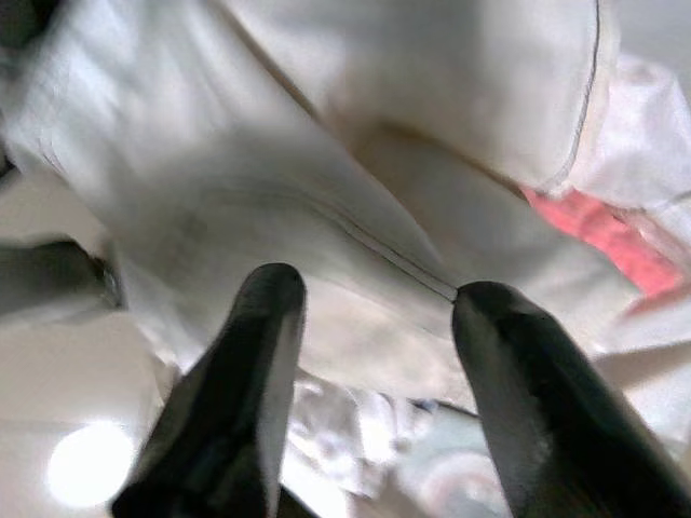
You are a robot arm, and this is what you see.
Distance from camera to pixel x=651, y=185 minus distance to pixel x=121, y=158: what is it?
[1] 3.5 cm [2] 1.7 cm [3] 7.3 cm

[3]

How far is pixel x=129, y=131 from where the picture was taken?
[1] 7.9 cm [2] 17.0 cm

[2]

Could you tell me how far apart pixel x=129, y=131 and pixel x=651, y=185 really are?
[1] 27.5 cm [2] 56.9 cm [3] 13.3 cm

[1]

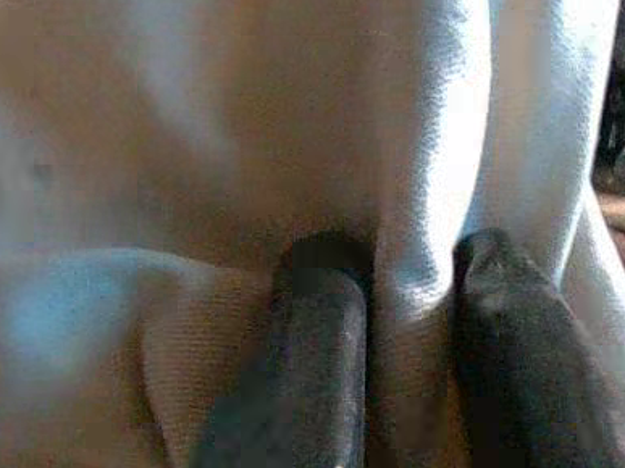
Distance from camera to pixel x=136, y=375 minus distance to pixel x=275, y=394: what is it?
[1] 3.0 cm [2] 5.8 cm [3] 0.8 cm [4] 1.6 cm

[1]

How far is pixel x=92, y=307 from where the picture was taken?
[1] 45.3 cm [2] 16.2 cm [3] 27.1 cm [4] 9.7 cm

[4]

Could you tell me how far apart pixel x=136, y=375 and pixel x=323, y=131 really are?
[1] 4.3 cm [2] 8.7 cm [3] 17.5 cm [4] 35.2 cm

[1]

